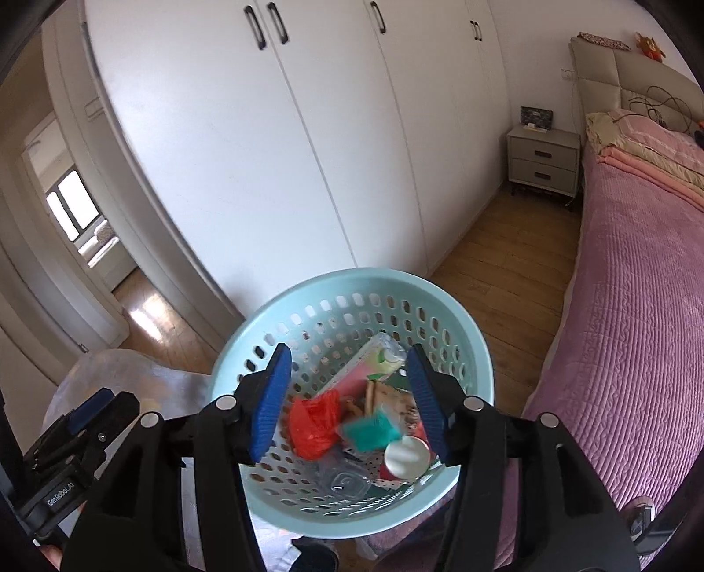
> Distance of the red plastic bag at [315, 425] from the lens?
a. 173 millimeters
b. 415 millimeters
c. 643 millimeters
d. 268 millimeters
d
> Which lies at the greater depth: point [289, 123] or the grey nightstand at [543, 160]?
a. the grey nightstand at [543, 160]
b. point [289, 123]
a
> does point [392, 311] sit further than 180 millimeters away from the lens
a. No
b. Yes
b
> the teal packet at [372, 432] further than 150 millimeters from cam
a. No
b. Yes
b
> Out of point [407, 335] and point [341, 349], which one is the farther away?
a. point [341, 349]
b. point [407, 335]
a
